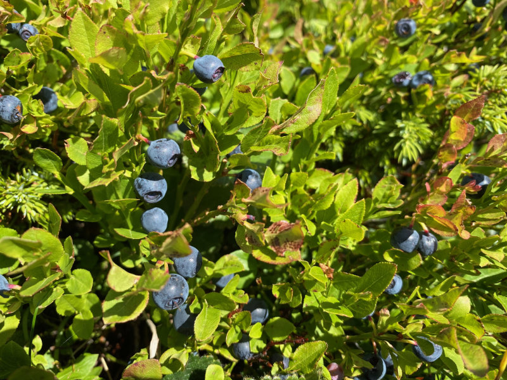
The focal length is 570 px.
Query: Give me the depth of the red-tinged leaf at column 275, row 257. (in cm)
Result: Close to 13 centimeters.
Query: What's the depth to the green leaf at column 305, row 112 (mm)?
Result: Its depth is about 137 millimeters.
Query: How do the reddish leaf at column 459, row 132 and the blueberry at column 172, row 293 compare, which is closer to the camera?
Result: The nearer one is the blueberry.
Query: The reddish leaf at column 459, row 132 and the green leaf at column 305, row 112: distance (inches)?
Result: Estimated: 2 inches.
